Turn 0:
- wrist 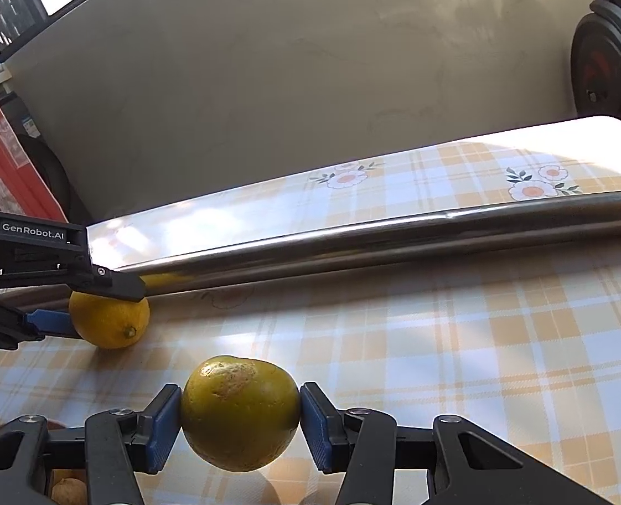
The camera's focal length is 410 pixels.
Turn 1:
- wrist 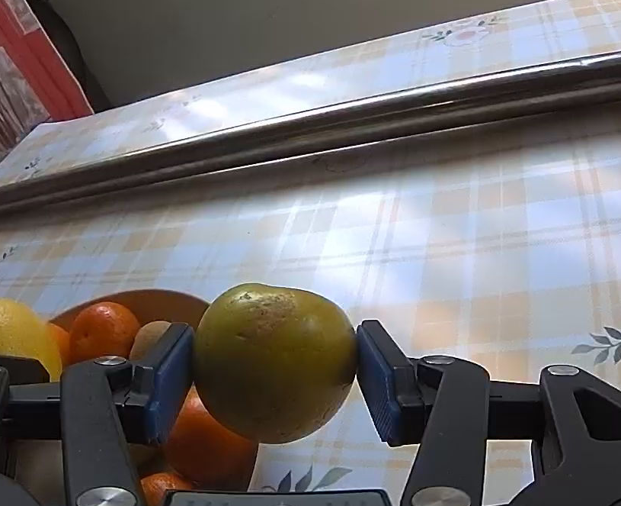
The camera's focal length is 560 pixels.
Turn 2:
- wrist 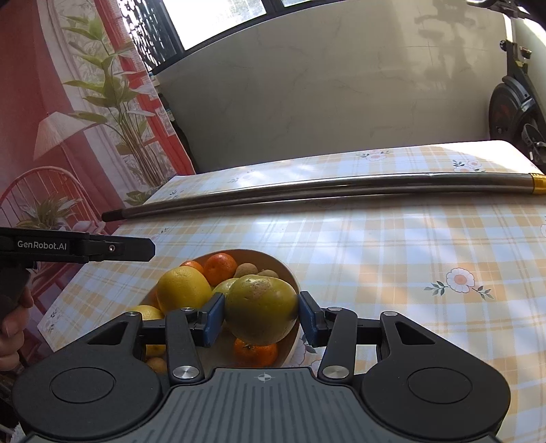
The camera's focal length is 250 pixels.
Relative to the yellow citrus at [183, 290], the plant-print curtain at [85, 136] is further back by 51.6cm.
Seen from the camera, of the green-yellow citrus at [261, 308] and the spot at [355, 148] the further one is the spot at [355, 148].
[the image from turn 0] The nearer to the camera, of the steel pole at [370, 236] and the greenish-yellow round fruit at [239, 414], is the greenish-yellow round fruit.
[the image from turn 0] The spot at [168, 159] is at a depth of 151.6cm.
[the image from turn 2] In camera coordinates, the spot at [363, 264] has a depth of 24.9cm.
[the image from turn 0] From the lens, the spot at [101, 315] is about 24.2cm away.
